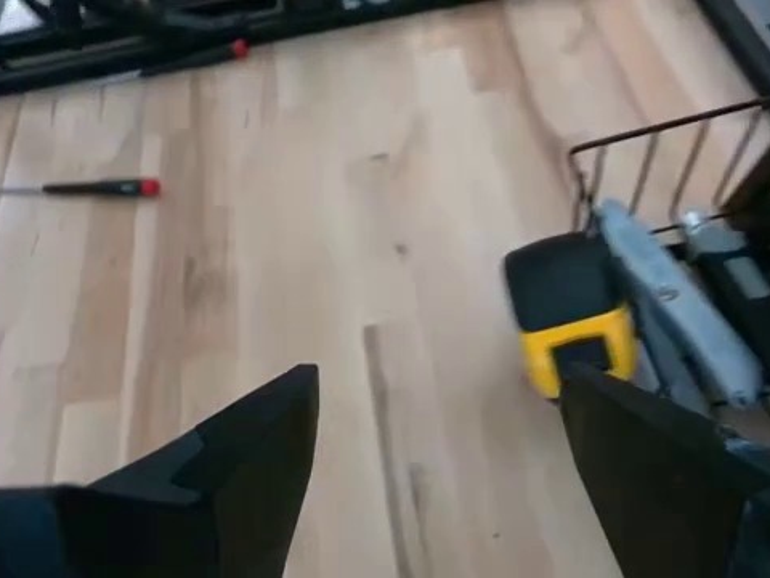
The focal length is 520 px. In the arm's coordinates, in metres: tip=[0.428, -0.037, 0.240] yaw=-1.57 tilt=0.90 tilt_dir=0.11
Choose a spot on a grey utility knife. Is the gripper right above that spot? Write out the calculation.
Grey utility knife: pixel (674, 302)
Where the gripper would land: (462, 521)
Error right in the picture ≈ 0.132 m
Error up in the picture ≈ 0.110 m
Picture right, in the arm's axes = (cos(yaw), sin(yaw)) = (cos(-1.57), sin(-1.57)) = (0.001, -1.000)
Picture up, in the arm's axes = (-sin(yaw), cos(yaw)) = (1.000, 0.001)
Move = error right * picture right + error up * picture up = 0.132 * (0.001, -1.000) + 0.110 * (1.000, 0.001) = (0.110, -0.132) m
Target = tip + move = (0.428, -0.037) + (0.110, -0.132) = (0.538, -0.169) m
Length of the move = sqrt(0.110^2 + (-0.132)^2) = 0.172 m
Lined up (within 0.02 m)? 0.172 >= 0.02, so no
